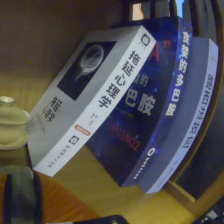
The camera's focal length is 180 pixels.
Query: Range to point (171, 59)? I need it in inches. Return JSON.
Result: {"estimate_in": 8.6}
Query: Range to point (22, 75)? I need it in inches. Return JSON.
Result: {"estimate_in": 11.7}
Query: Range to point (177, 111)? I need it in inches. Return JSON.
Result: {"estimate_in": 9.3}
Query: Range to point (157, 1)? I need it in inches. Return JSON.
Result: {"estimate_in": 12.4}
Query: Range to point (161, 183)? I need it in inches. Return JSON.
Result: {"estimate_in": 10.1}
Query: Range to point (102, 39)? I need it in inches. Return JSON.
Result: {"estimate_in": 10.9}
